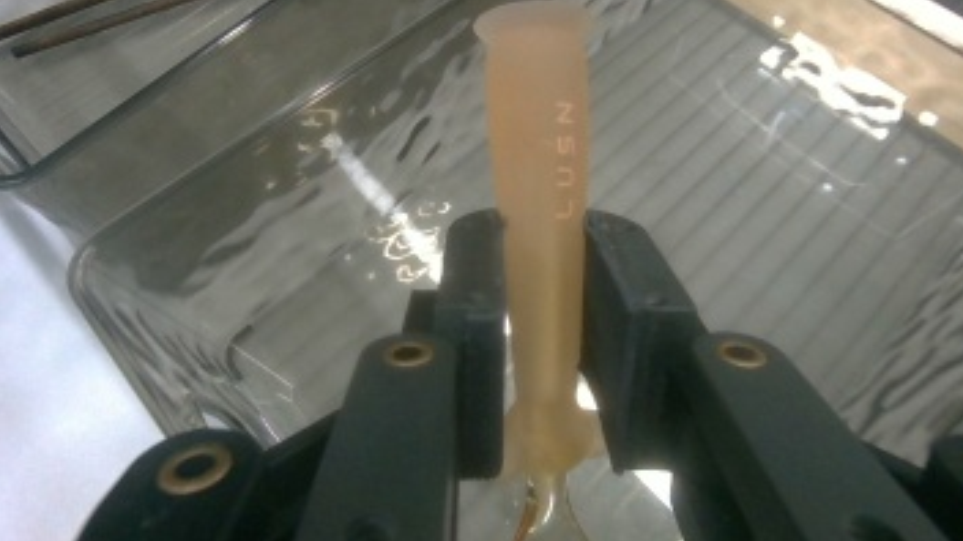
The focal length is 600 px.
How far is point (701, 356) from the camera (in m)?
0.066
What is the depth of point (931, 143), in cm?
22.7
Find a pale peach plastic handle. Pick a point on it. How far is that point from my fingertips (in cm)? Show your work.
Where the fingertips would meet: pixel (536, 253), depth ≈ 11.2 cm
Pale peach plastic handle: pixel (532, 34), depth ≈ 8.4 cm
Ahead = object depth − fingertip depth = 8.4 − 11.2 = -2.8 cm
Right of the fingertips ≈ -0.3 cm
Down from the fingertips ≈ -3.3 cm
Total distance = √(ahead² + right² + down²) = √((-2.8)² + (-0.3)² + (-3.3)²) = 4.3 cm
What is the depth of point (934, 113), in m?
0.229
